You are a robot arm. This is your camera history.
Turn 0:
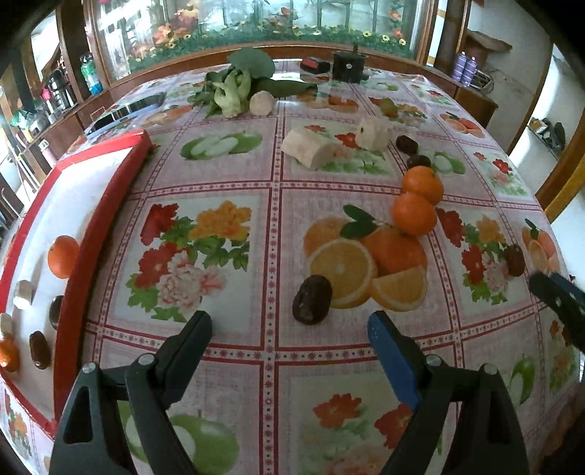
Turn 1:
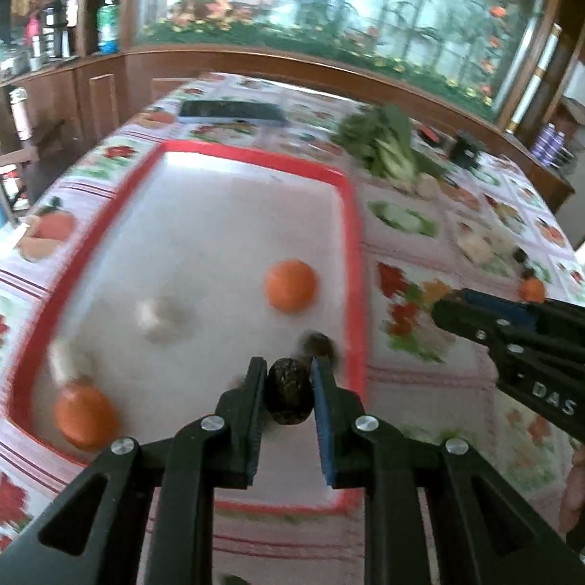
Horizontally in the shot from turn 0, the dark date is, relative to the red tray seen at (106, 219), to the right.
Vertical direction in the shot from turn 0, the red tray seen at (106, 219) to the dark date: down.
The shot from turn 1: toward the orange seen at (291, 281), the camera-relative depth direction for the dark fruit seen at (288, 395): farther
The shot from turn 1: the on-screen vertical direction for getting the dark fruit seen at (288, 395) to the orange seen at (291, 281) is up
